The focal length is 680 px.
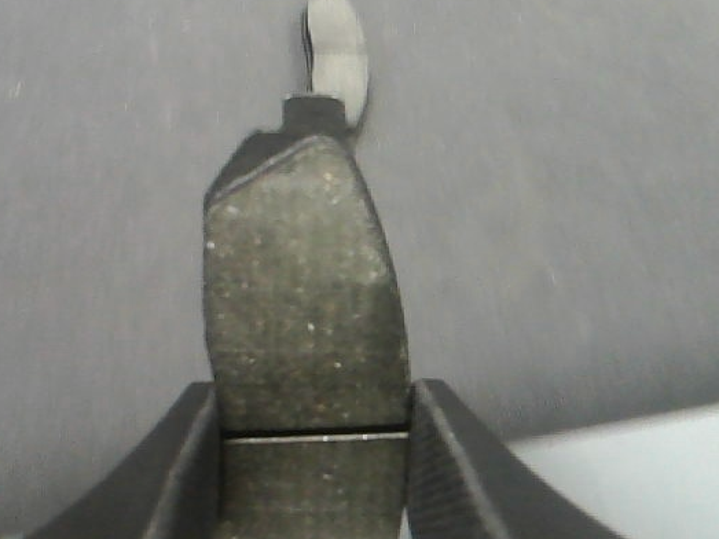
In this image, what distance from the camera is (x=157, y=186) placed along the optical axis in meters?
0.341

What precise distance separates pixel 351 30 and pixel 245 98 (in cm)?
7.7

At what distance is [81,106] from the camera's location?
0.354 metres

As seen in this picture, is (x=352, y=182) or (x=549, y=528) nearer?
(x=549, y=528)

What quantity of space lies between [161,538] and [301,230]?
0.049 m

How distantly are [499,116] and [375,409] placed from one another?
32.6cm

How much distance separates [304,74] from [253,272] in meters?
0.310

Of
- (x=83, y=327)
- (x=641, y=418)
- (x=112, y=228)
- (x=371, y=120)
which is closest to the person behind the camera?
(x=83, y=327)

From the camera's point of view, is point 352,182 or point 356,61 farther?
point 356,61

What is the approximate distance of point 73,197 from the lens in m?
0.329

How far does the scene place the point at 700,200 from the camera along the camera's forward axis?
408mm

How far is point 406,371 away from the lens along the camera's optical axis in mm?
114

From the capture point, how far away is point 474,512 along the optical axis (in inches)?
3.21

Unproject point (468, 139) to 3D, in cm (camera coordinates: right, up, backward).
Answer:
(6.2, 7.5, -39.6)

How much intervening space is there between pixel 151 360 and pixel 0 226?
0.099 meters

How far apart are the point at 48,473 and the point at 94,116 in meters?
0.181

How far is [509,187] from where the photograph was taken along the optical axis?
385mm

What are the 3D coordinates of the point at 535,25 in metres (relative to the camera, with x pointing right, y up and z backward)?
(0.114, 0.159, -0.451)

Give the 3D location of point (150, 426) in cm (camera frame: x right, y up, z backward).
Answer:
(-9.1, -6.9, -29.4)

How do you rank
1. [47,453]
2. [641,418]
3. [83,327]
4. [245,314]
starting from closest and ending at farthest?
[245,314]
[47,453]
[83,327]
[641,418]

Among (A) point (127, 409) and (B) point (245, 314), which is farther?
(A) point (127, 409)

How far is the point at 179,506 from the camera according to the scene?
0.084 meters

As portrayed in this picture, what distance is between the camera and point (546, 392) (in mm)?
344
